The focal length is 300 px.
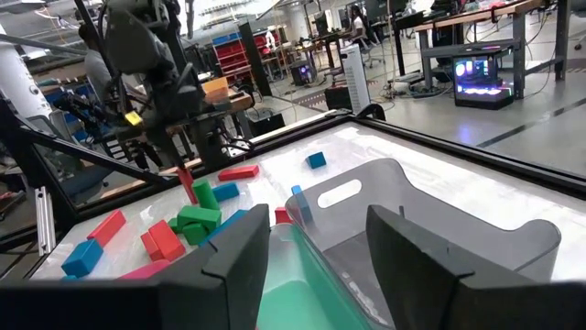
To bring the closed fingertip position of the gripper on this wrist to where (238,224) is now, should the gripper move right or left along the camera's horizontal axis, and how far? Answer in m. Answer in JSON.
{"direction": "left", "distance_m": 0.026}

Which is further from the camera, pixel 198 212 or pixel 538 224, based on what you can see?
pixel 198 212

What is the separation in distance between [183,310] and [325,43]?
15.220 feet

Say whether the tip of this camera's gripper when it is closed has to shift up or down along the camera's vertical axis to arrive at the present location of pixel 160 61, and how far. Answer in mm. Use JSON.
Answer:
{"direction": "up", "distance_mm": 156}

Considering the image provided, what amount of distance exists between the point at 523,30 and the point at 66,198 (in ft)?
10.343

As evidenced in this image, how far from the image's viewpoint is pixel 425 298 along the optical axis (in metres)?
0.069

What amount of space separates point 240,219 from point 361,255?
266 mm

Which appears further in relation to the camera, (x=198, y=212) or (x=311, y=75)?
(x=311, y=75)

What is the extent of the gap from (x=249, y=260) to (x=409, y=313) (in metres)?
0.043

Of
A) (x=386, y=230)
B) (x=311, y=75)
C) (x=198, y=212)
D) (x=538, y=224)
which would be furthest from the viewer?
(x=311, y=75)

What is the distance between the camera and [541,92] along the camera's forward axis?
2589mm

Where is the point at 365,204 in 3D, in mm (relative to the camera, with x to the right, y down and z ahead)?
(87, 49, 353)

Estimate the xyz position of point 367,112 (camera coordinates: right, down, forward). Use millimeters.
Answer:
(186, -127, 736)

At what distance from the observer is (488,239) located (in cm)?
24.5

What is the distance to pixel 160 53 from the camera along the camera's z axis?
15.53 inches

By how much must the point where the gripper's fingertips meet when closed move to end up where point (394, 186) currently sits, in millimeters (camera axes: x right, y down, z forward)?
(106, 8, 233)

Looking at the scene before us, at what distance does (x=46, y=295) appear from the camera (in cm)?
3.3

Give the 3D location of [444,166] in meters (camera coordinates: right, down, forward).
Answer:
(0.230, 0.004, 0.449)

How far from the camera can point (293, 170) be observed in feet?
1.974

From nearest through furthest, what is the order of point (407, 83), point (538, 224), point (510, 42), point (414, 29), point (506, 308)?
point (506, 308)
point (538, 224)
point (510, 42)
point (414, 29)
point (407, 83)

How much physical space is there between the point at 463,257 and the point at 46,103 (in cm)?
438.0

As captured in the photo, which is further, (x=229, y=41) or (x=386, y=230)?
(x=229, y=41)

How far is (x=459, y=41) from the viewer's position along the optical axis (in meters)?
3.183

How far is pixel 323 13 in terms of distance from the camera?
4258mm

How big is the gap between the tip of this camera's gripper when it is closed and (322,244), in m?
0.250

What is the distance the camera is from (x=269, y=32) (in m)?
4.270

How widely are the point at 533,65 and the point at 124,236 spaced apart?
3.632 metres
